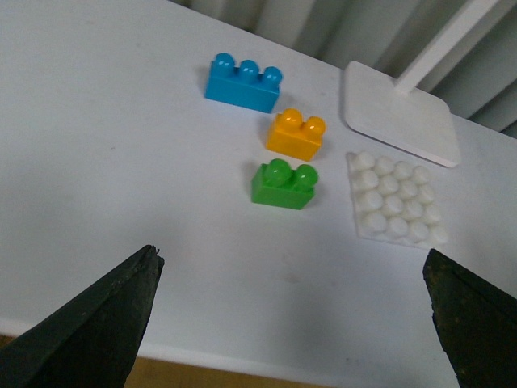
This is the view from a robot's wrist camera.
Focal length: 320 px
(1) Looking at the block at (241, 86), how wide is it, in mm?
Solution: That'd be about 60 millimeters.
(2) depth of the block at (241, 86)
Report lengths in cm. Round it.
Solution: The depth is 42 centimeters.
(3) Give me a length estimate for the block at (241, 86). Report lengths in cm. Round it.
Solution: Looks like 9 centimeters.
